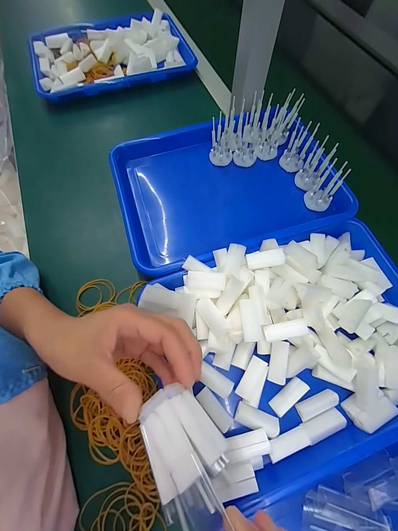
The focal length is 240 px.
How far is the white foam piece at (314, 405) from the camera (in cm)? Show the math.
Endpoints: (298, 414), (337, 394)
Physical size ≈ 4.9 cm
Size in the image = √((337 - 298)² + (414 - 394)²) = 44 px
Depth = focal length · physical size / size in the image = 240 · 4.9 / 44 = 26.7 cm
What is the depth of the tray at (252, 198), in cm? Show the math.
Endpoints: (127, 239), (347, 174)
Physical size ≈ 36.0 cm
Size in the image = √((347 - 127)² + (239 - 174)²) = 229 px
Depth = focal length · physical size / size in the image = 240 · 36.0 / 229 = 37.7 cm
